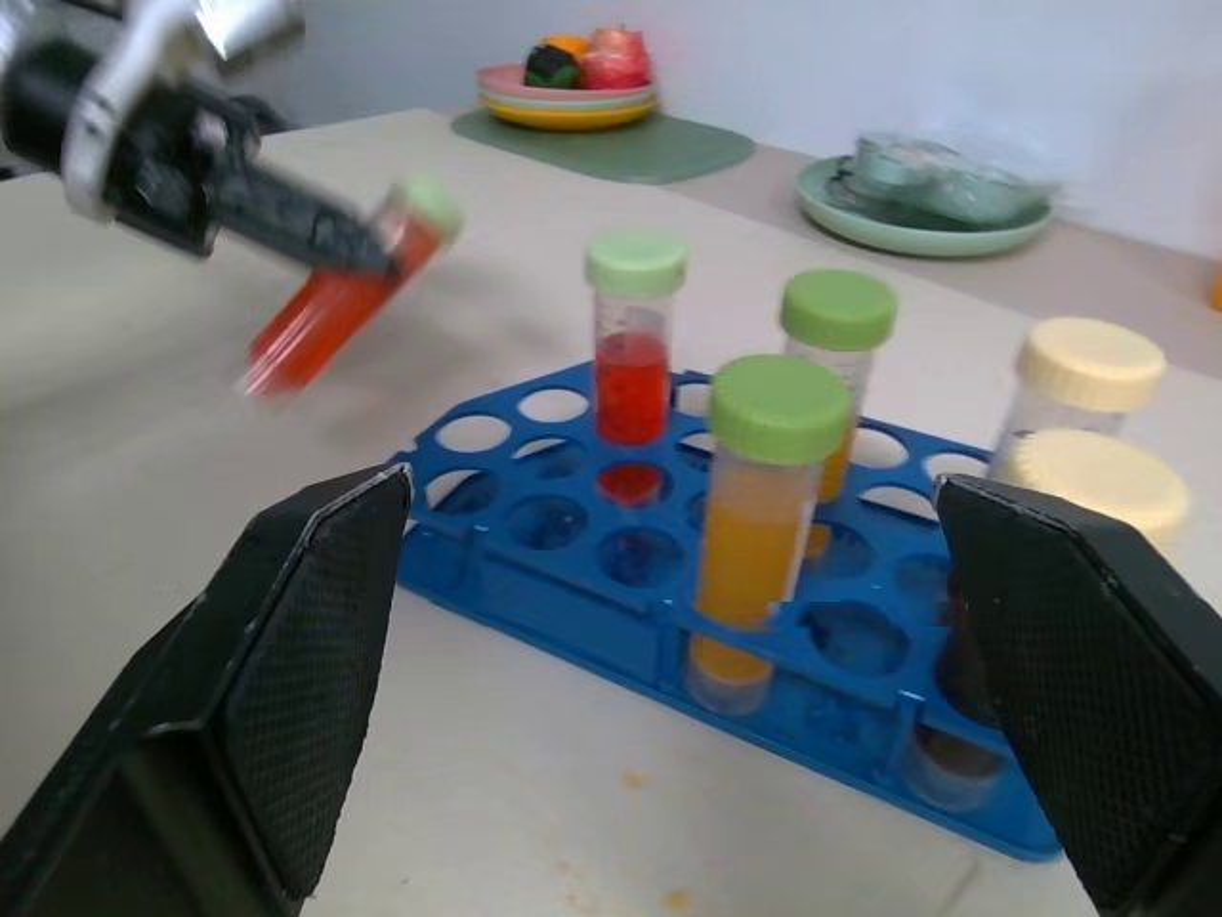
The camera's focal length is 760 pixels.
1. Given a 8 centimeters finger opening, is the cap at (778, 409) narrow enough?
Yep
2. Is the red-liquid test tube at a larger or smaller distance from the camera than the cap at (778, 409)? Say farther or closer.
farther
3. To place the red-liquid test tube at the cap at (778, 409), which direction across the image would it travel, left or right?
right
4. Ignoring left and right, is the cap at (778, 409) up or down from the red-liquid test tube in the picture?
down
